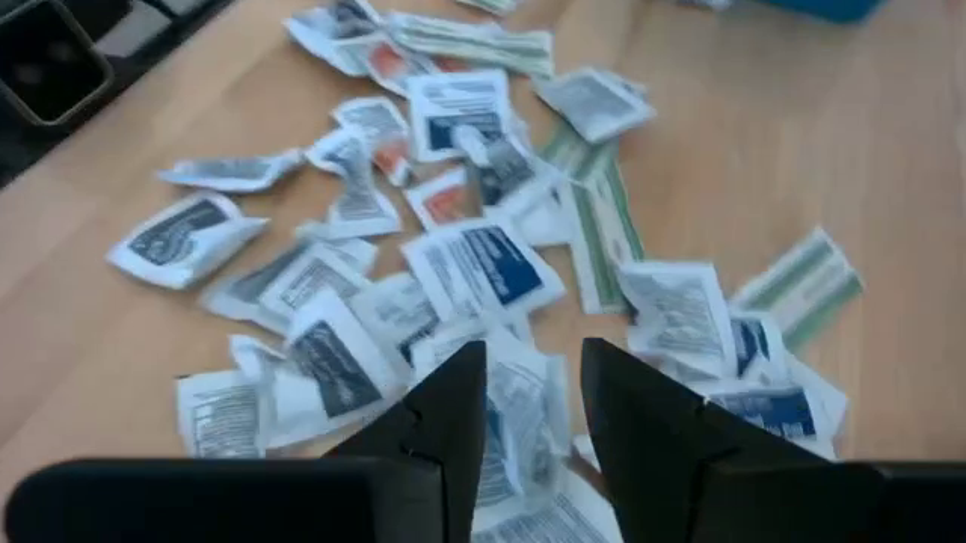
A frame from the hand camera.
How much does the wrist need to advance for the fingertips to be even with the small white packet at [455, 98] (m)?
0.172 meters

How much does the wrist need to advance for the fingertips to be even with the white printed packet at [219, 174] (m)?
0.125 meters

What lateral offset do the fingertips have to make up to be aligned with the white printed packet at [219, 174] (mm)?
left: 131 millimeters

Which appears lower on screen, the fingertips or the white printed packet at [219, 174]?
the fingertips

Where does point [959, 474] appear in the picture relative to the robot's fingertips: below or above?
below

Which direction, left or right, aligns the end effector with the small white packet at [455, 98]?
left

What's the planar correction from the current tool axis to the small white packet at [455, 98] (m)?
left: 0.028 meters, up: 0.052 meters

